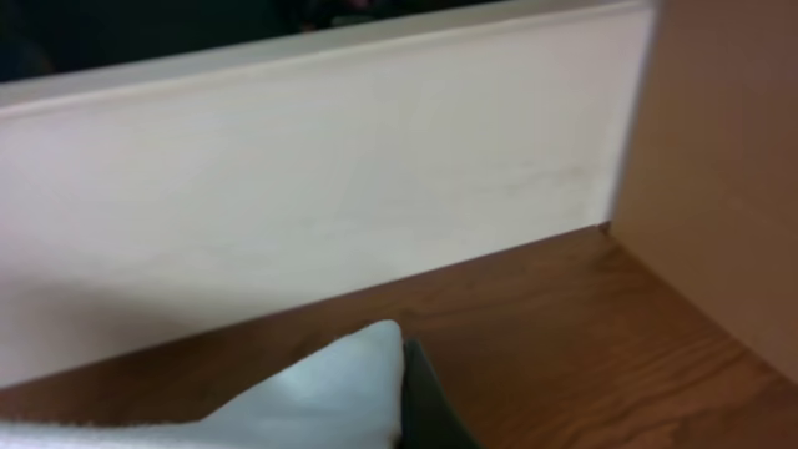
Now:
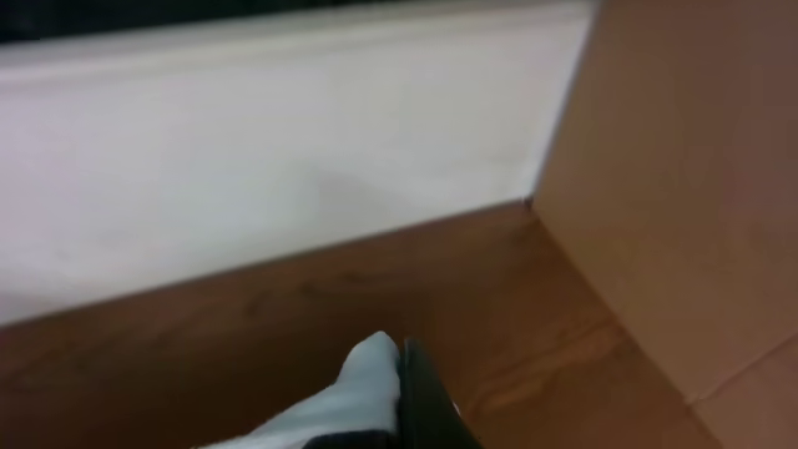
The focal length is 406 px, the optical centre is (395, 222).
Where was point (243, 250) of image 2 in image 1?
[292, 288]
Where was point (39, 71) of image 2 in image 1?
[97, 90]
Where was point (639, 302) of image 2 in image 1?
[781, 325]
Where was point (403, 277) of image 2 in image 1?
[469, 313]
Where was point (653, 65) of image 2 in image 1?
[745, 32]
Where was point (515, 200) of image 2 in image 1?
[588, 227]
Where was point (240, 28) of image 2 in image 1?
[288, 41]
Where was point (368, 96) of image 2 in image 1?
[420, 106]
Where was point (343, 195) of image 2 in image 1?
[397, 222]
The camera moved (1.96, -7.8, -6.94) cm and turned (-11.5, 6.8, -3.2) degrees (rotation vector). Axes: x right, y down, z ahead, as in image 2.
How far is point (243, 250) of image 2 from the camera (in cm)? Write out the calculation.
In image 1: (292, 288)
Lens distortion: small
With the camera's turn undone = (292, 288) rotated by (11.5, -6.8, 3.2) degrees = (239, 199)
Shift in y = 199 − 250 = -51 px
Pixels from centre = 199 − 222 = -23 px
Depth = (focal length × move down − pixels from centre × move ahead) / shift = (406 × (-7.8) − (-23) × (-6.94)) / (-51) = (-3166.8 − 159.62) / (-51) = -3326.42 / (-51) = 65.2 cm
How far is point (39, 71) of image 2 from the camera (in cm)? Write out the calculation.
In image 1: (97, 90)
Lens distortion: small
With the camera's turn undone = (97, 90) rotated by (11.5, -6.8, 3.2) degrees = (-10, -52)
Shift in y = -52 − 71 = -123 px
Pixels from centre = -52 − 222 = -274 px
Depth = (focal length × move down − pixels from centre × move ahead) / shift = (406 × (-7.8) − (-274) × (-6.94)) / (-123) = (-3166.8 − 1901.56) / (-123) = -5068.36 / (-123) = 41.2 cm
